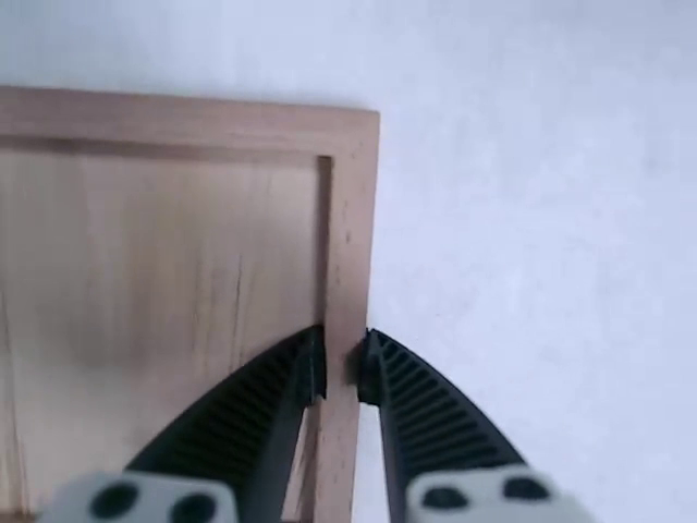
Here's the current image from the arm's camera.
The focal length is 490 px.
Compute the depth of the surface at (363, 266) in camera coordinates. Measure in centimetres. 12.8 centimetres
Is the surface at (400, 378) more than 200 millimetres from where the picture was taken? no
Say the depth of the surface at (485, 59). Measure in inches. 5.2 inches
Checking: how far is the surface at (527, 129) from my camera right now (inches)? 5.4 inches
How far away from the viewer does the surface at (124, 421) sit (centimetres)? 14.2 centimetres
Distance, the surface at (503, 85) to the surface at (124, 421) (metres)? 0.141 metres
